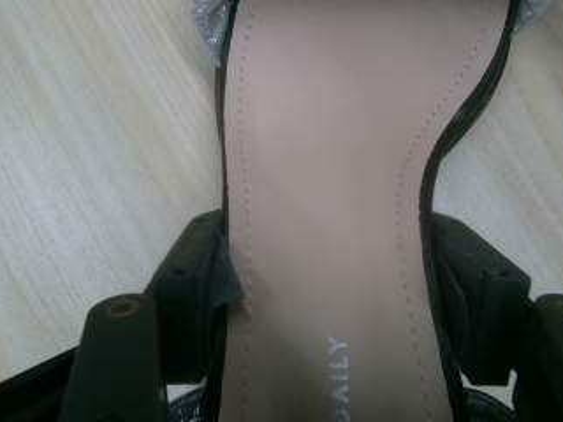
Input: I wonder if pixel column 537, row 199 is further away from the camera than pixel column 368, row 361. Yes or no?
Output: Yes.
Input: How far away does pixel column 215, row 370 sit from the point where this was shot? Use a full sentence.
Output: From the lens, pixel column 215, row 370 is about 8.0 centimeters away.
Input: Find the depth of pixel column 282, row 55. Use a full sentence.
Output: By my estimate, pixel column 282, row 55 is 9.8 centimeters from the camera.
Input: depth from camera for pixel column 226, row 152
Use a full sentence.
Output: Pixel column 226, row 152 lies at roughly 9.5 centimeters from the camera.
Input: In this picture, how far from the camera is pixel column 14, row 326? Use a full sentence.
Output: The camera is separated from pixel column 14, row 326 by 11.8 centimeters.
